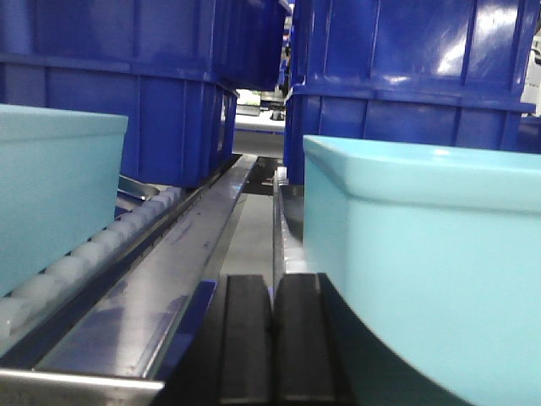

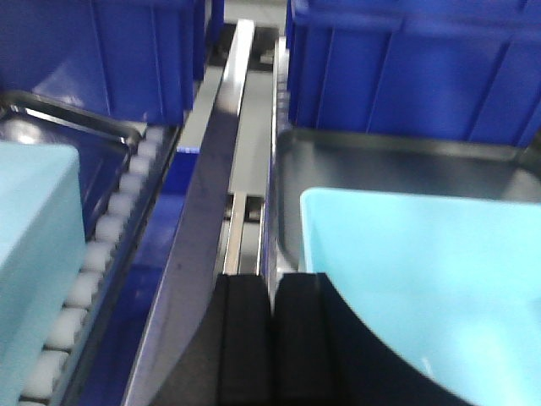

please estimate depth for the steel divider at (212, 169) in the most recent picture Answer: about 47.7 cm
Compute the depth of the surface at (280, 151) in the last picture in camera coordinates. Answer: about 52.7 cm
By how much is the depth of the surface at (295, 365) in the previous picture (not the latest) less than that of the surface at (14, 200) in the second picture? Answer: 18.5 cm
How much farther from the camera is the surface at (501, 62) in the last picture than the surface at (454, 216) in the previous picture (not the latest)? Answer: 30.3 cm
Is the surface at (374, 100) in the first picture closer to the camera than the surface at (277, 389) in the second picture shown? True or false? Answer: false
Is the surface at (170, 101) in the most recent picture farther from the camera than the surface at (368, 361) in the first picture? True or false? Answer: true
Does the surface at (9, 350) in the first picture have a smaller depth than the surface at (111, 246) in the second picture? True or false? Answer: true
